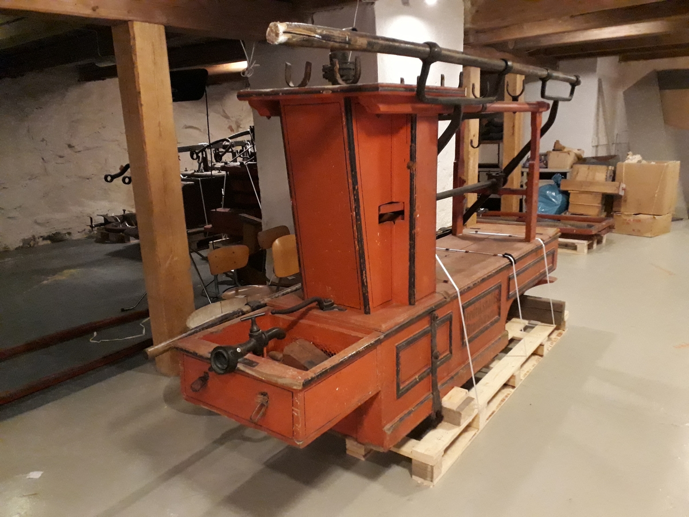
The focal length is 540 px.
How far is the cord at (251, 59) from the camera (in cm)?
375.0
